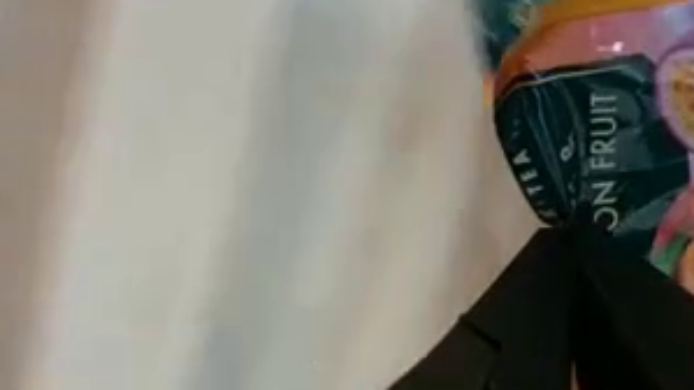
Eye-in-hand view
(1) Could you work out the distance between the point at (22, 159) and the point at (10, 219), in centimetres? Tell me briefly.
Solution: The 3D distance between the point at (22, 159) and the point at (10, 219) comes to 1.8 centimetres.
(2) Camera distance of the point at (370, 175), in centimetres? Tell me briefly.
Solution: The estimated depth of the point at (370, 175) from the camera is 18.8 centimetres.
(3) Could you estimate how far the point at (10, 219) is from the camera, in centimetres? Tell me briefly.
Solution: Relative to the camera, the point at (10, 219) sits at a depth of 22.1 centimetres.
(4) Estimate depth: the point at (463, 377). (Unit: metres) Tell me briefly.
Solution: From where the picture was taken, the point at (463, 377) is about 0.065 metres away.
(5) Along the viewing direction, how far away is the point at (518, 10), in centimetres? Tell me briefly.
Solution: The point at (518, 10) lies at roughly 16.2 centimetres from the camera.
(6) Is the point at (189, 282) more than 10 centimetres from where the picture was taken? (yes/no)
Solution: Yes.
